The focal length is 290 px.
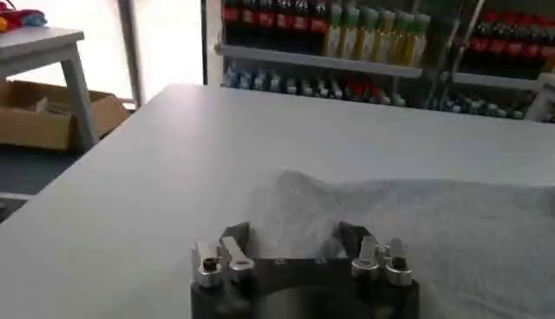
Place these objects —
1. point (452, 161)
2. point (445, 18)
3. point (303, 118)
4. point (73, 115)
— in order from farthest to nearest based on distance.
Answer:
point (73, 115), point (445, 18), point (303, 118), point (452, 161)

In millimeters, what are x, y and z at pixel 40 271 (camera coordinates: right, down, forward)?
(-153, 70, 182)

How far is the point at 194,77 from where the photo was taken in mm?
1933

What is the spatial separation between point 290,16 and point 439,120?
860 millimetres

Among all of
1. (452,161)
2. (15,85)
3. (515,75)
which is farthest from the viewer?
(15,85)

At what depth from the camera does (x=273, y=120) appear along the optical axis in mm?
427

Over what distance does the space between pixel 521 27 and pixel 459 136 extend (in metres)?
1.122

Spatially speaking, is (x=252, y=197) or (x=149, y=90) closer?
(x=252, y=197)

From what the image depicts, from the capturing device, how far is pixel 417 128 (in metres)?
0.460

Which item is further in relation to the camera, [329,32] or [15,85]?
[15,85]

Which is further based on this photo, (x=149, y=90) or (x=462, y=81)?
(x=149, y=90)

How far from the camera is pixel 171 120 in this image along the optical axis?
0.389 metres

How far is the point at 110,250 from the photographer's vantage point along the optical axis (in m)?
0.202

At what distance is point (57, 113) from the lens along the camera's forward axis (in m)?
1.884

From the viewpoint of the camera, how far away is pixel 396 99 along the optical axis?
52.07 inches

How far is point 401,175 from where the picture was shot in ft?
1.094

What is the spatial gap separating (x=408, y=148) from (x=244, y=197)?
0.253 metres

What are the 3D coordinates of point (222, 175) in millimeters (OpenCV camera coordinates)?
(-58, 13, 295)

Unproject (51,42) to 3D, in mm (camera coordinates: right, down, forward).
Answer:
(-599, -318, 750)

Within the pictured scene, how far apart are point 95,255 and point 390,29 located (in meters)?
1.300

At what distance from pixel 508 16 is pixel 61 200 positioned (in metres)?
1.626

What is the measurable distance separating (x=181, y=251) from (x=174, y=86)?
37.9 cm

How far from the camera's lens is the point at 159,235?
219 millimetres
